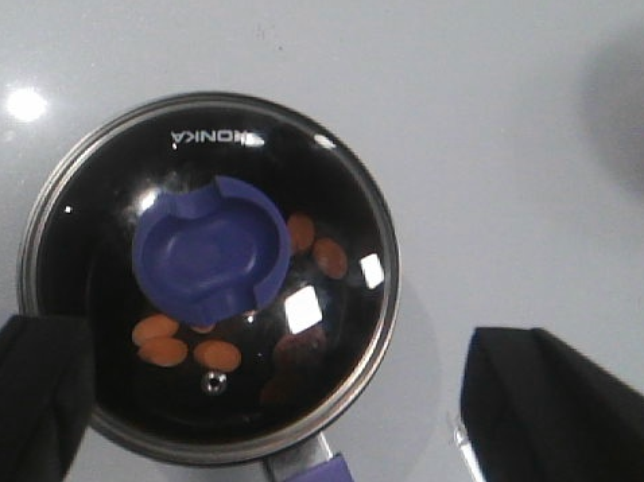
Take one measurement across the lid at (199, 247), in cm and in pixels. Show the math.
Real size: about 17.0 cm
Edges: (120, 119), (314, 433)
Size in the image = sqrt((314 - 120)^2 + (433 - 119)^2) = 369 px
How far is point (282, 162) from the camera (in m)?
0.312
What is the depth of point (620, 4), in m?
0.445
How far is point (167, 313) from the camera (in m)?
0.248
